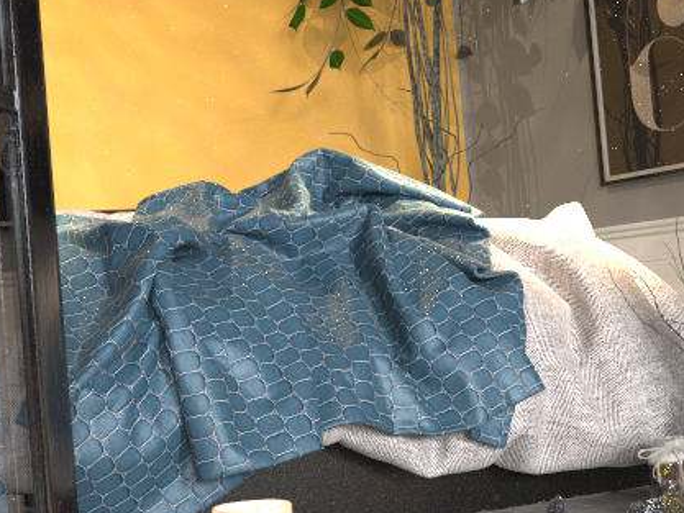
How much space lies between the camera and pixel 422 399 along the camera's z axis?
8.08 ft

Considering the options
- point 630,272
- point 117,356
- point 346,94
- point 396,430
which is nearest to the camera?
point 117,356

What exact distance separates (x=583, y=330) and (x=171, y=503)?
90cm

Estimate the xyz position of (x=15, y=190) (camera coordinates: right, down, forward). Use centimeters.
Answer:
(-38, -8, 165)

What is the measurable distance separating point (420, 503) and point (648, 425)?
429mm

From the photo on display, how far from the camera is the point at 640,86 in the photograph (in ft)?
15.2

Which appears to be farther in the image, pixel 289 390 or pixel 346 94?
pixel 346 94

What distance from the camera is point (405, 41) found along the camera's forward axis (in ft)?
15.8

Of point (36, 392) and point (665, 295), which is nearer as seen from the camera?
point (36, 392)

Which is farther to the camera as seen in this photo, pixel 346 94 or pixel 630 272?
pixel 346 94

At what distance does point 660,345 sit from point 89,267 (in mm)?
1077

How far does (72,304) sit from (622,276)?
1.10m

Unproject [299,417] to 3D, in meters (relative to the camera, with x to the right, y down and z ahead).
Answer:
(-0.07, 0.25, 2.27)

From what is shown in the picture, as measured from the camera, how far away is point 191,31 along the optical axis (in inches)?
190

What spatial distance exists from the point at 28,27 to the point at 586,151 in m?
3.38

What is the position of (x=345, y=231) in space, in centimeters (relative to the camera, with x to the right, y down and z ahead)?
(0, -4, 265)

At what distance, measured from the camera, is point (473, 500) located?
8.66 feet

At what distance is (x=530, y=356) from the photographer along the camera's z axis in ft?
8.36

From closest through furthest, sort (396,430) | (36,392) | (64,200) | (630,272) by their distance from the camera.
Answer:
1. (36,392)
2. (396,430)
3. (630,272)
4. (64,200)

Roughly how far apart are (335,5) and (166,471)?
317cm

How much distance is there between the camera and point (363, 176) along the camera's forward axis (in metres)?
3.06

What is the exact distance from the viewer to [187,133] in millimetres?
4803

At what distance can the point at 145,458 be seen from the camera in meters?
2.18
